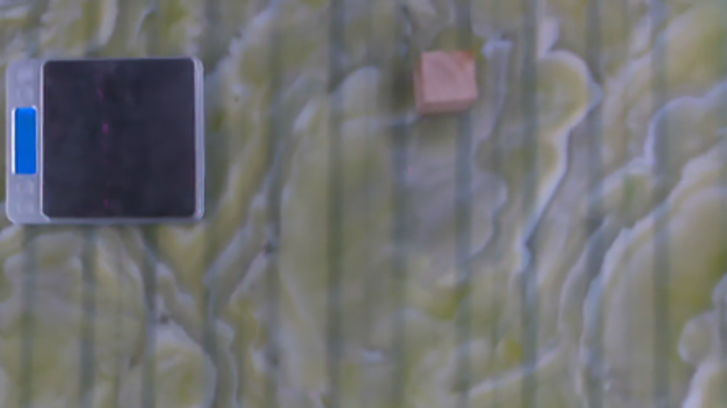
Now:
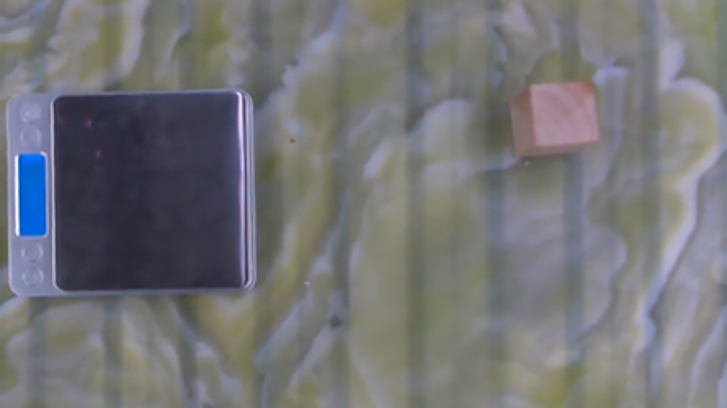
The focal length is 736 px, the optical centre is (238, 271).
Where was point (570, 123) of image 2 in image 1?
[453, 83]
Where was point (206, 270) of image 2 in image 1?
[165, 202]
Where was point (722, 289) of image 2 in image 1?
[588, 223]
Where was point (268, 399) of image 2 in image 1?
[213, 310]
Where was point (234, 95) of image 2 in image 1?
[190, 60]
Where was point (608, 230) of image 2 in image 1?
[493, 175]
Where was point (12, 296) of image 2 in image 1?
[9, 224]
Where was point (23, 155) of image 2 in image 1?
[19, 109]
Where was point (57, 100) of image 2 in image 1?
[46, 64]
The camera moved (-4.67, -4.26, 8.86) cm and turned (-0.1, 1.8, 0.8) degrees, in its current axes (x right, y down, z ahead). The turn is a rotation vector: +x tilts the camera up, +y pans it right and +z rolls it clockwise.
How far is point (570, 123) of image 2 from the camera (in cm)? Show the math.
Match in image 1: (453, 83)
Lens distortion: small
Without the rotation = (453, 83) rotated by (0.1, -1.8, -0.8) degrees = (426, 80)
Shift in x = 426 − 570 = -144 px
Pixels from centre = 426 − 238 = 188 px
Depth = (focal length × move right − pixels from centre × move ahead) ÷ shift = (736 × (-4.67) − 188 × 8.86) ÷ (-144) = (-3437.12 − 1665.68) ÷ (-144) = -5102.8 ÷ (-144) = 35.4 cm
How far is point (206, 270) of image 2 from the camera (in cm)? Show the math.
Match in image 1: (165, 202)
Lens distortion: small
Without the rotation = (165, 202) rotated by (0.1, -1.8, -0.8) degrees = (141, 202)
Shift in y = 202 − 270 = -68 px
Pixels from centre = 202 − 271 = -69 px
Depth = (focal length × move down − pixels from centre × move ahead) ÷ shift = (736 × (-4.26) − (-69) × 8.86) ÷ (-68) = (-3135.36 − (-611.34)) ÷ (-68) = -2524.02 ÷ (-68) = 37.1 cm
